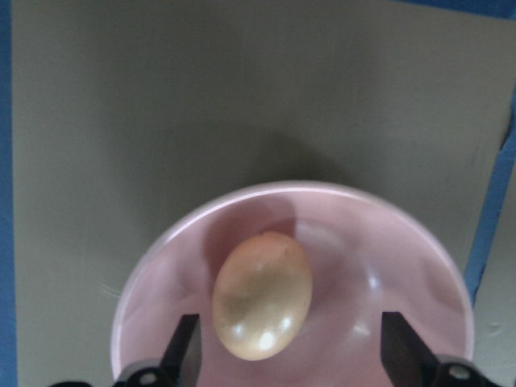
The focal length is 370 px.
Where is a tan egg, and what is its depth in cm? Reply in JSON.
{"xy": [262, 293], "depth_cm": 15.4}
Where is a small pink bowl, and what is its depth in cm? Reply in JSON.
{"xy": [388, 259], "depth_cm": 16.0}
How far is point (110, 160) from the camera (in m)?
0.174
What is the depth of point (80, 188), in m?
0.176
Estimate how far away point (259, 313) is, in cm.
15.3
